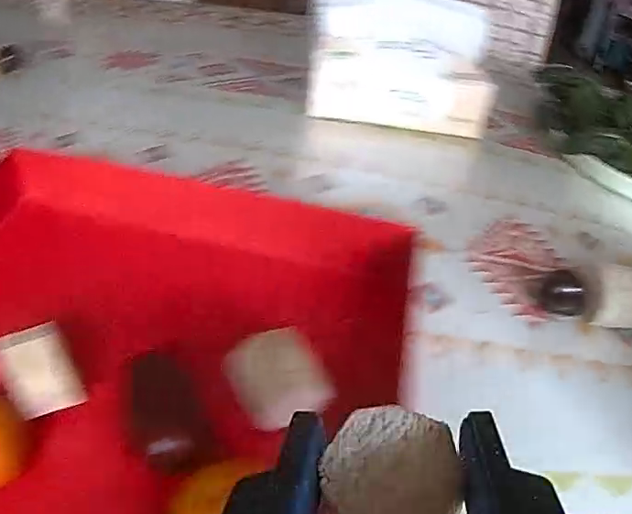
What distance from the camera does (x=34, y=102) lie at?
1.345 ft

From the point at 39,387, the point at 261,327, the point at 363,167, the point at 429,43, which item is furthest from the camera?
the point at 429,43

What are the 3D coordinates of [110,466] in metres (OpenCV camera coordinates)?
(-0.077, 0.075, 0.187)

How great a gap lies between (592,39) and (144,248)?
4.019 m

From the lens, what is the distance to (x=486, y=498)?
0.083m

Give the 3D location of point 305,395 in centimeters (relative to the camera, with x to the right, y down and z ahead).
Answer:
(-0.4, 5.0, 20.0)

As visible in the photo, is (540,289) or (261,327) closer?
(261,327)

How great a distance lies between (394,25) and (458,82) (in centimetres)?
6.9

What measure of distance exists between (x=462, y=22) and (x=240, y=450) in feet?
1.191

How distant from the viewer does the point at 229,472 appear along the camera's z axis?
164 millimetres

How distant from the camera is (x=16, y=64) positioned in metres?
0.457

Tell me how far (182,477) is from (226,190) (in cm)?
14.2

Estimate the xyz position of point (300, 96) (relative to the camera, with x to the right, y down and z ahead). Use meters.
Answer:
(-0.015, -0.135, 0.464)

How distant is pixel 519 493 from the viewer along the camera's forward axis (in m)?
0.082

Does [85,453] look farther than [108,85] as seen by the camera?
No

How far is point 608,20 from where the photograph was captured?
3.304m

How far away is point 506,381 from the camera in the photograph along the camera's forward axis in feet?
0.808

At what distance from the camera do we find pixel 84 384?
0.214 m

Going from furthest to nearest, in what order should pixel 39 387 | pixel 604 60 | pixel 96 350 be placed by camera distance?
pixel 604 60
pixel 96 350
pixel 39 387

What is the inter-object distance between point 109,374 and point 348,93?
10.89 inches

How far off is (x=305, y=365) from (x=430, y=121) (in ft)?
0.907

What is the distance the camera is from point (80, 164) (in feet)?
0.926
